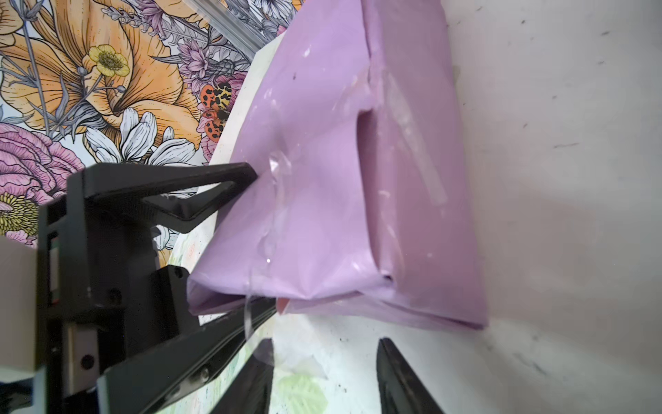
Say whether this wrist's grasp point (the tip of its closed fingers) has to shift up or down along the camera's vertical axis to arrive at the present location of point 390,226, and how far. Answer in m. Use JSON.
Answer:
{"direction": "up", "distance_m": 0.049}

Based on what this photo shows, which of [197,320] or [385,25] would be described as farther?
[197,320]

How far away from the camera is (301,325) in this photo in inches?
7.18

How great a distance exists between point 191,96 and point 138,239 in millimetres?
619

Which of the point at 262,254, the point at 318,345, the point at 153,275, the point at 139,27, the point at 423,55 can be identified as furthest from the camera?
the point at 139,27

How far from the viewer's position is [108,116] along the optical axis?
1.763 ft

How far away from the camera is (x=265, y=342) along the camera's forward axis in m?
0.093

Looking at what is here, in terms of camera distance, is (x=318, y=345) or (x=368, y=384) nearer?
(x=368, y=384)

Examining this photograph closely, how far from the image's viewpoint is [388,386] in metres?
0.076

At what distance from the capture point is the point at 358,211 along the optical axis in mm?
61

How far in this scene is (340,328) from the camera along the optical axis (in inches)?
6.13

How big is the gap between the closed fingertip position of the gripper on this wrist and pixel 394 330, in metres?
0.053

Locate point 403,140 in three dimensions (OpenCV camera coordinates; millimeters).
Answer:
(24, -22, 71)

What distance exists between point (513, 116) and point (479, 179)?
3.4 cm

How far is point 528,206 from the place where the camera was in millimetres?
102

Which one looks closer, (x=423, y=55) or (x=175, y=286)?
(x=423, y=55)

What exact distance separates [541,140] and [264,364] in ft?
0.480

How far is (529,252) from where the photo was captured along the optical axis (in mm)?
98

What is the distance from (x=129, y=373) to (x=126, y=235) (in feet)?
0.236

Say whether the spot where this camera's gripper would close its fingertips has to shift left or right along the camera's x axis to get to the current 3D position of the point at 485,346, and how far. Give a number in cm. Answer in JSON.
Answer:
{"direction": "right", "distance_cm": 7.0}

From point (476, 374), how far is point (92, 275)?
17.1 centimetres

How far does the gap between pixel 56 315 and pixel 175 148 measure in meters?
0.640

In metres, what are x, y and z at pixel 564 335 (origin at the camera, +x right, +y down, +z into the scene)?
(0.087, 0.039, 0.084)

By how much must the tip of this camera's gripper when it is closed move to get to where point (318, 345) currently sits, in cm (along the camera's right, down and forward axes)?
(-0.3, 3.3, 7.0)

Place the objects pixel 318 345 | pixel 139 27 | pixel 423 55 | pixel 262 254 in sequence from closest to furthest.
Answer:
pixel 262 254 → pixel 423 55 → pixel 318 345 → pixel 139 27

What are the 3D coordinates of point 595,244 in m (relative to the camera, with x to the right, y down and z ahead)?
(0.100, 0.008, 0.085)

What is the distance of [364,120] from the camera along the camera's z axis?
0.074m
